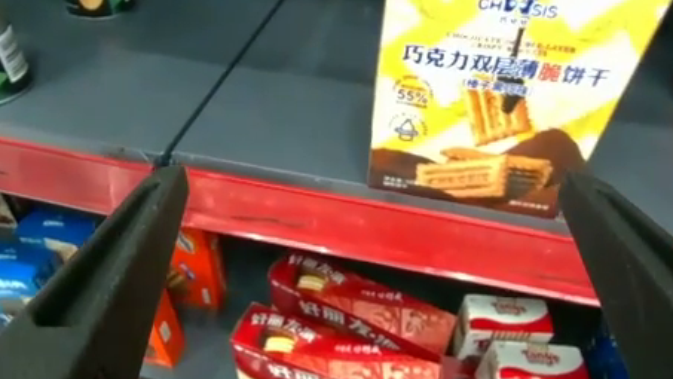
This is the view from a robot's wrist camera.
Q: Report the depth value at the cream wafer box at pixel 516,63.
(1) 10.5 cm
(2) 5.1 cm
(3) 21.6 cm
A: 3
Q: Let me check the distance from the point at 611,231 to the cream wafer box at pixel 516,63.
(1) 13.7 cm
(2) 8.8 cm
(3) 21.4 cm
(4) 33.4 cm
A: 1
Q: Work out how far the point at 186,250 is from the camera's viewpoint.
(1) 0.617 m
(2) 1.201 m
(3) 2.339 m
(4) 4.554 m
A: 1
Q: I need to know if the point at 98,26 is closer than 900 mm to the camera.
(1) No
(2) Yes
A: 2
